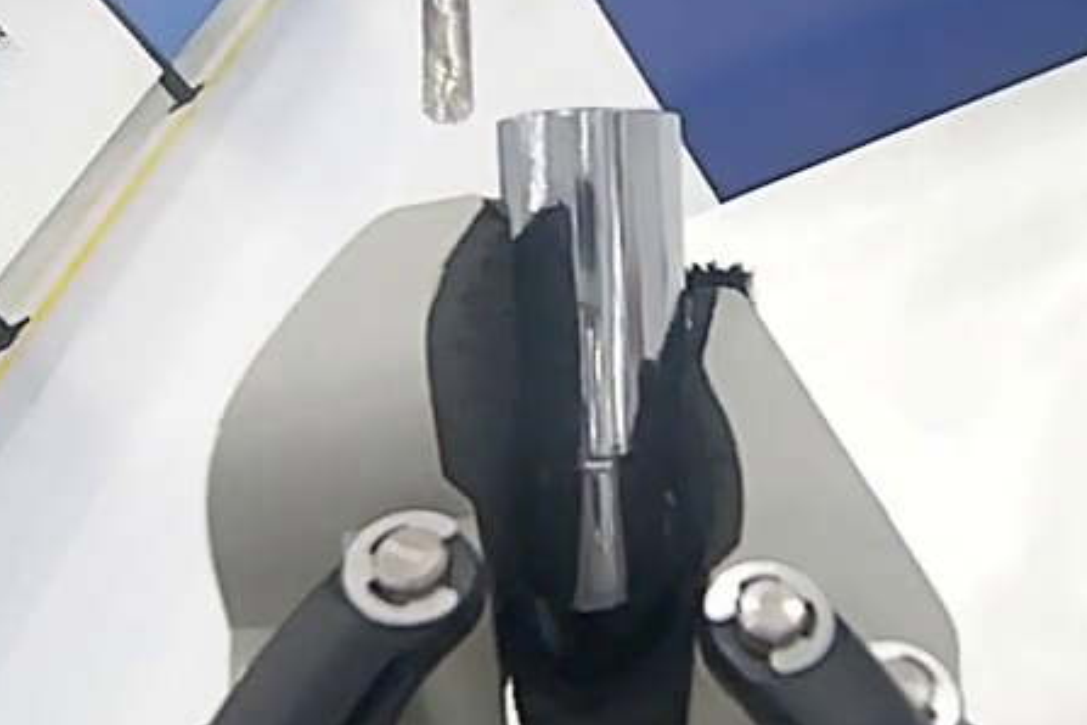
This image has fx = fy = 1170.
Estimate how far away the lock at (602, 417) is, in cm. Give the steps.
Actual size ≈ 5.0 cm
Edges: (587, 107), (612, 608)
Apparent size = √((612 - 587)² + (608 - 107)²) = 502 px
Distance from the camera = focal length × actual size / apparent size = 1170 × 5.0 / 502 = 11.7 cm
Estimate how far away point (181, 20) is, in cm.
462.6
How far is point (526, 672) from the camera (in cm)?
11.1
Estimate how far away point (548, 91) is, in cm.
265.5
